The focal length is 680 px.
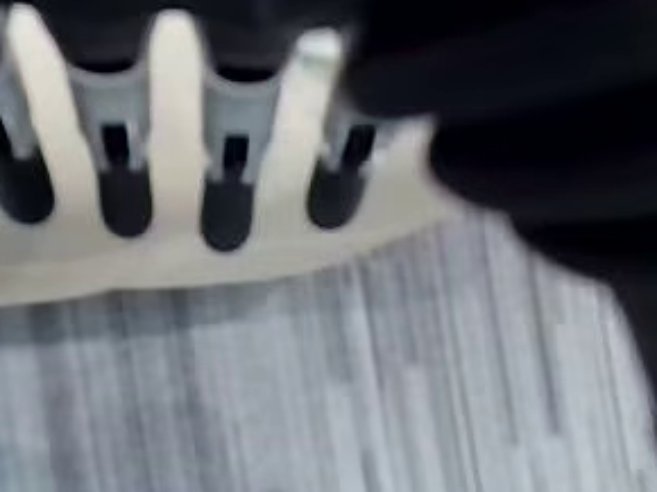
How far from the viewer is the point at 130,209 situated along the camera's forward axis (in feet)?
0.759

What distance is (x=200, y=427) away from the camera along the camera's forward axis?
650mm

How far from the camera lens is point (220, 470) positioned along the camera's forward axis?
25.57 inches

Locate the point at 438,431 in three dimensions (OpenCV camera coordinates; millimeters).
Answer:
(129, 220, 816)

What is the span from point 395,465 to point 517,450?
0.194m

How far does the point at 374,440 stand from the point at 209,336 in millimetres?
230

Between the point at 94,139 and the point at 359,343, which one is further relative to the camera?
the point at 359,343

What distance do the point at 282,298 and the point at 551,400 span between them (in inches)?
16.42

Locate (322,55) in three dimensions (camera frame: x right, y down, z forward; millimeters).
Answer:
(-5, -82, 330)

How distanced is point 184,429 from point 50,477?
138 mm

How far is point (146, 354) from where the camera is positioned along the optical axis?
0.639 m

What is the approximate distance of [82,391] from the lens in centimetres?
59.4

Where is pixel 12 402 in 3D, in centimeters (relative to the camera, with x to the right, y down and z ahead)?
(-27.9, 13.4, 55.6)

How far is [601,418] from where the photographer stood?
97.8 centimetres

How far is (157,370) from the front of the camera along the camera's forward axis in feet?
2.104

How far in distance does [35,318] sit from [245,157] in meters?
0.445

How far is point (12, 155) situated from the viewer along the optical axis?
0.624ft

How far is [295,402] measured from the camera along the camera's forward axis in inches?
28.32

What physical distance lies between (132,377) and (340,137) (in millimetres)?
465

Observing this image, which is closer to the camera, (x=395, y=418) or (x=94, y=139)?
(x=94, y=139)
